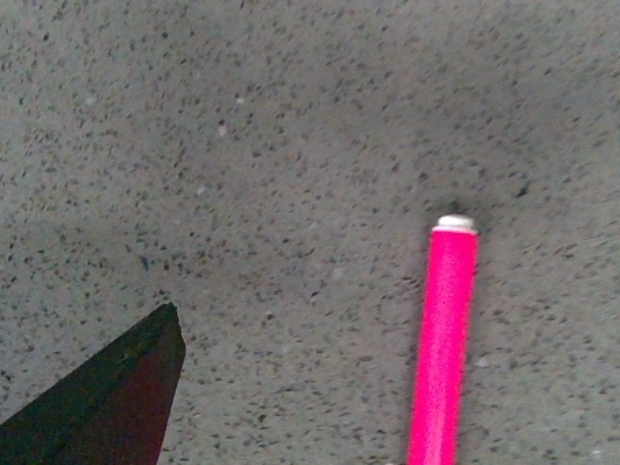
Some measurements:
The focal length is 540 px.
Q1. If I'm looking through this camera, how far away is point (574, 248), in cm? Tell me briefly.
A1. Estimated at 17.9 centimetres.

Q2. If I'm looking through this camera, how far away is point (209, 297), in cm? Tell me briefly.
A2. Estimated at 19.4 centimetres.

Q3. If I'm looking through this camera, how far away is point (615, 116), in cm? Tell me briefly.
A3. Estimated at 18.1 centimetres.

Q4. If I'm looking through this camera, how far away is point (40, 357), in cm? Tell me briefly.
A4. Estimated at 20.0 centimetres.

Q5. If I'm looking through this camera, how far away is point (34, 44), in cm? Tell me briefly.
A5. Estimated at 21.0 centimetres.

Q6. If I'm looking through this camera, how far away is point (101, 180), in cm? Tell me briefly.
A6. Estimated at 20.3 centimetres.

